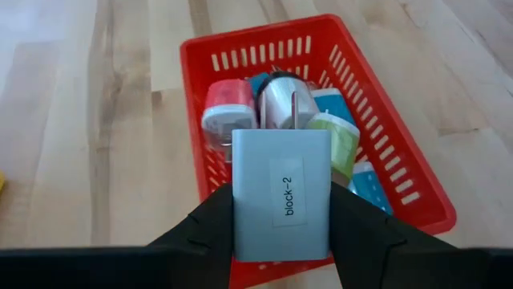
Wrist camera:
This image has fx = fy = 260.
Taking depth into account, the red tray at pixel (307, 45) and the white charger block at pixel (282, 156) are 4.8in apart.
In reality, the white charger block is 1.3in wide.
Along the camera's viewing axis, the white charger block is 3.4in out.
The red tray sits 7.1in from the camera.
